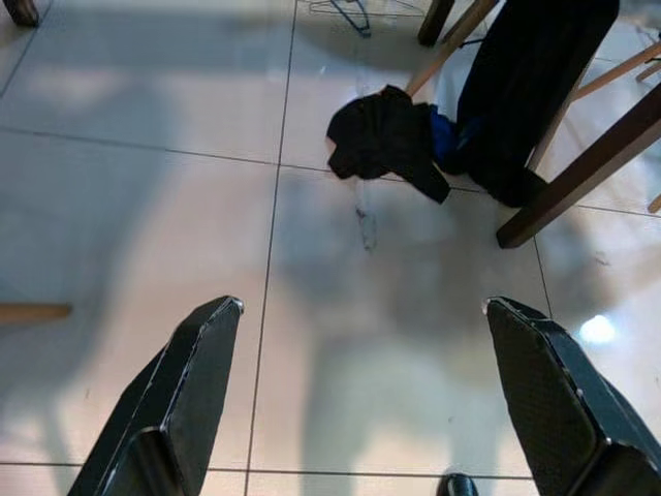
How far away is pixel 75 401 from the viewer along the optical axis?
669 millimetres

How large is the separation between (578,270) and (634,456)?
3.354 ft

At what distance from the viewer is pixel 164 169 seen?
879 millimetres

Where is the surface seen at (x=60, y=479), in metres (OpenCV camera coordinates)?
(-0.400, 0.343, 0.616)

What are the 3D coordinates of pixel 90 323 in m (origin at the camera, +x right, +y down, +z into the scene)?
(-0.433, 0.139, 0.747)

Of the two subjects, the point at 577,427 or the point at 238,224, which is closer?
the point at 577,427

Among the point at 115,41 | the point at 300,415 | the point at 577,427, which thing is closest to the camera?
the point at 577,427

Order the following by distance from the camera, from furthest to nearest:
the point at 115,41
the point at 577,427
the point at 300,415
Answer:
1. the point at 115,41
2. the point at 300,415
3. the point at 577,427

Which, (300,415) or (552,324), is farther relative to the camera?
(300,415)

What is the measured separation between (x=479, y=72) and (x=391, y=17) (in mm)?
555

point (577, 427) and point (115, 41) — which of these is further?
point (115, 41)

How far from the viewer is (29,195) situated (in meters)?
0.836

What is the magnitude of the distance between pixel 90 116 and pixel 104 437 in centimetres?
101.3

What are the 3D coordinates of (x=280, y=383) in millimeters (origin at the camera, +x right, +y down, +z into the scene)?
(-94, 241, 736)

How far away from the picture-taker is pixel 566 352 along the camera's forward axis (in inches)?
3.16

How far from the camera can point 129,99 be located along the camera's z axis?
0.931m

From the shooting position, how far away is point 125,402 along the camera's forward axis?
7.1 cm

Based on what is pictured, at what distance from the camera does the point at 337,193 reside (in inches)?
36.49

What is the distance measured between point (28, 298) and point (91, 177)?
0.853ft

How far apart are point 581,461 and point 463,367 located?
797 mm

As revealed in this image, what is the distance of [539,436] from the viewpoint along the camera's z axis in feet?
0.265

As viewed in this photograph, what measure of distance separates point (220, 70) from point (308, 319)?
0.639 metres

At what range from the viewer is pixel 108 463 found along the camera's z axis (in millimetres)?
62
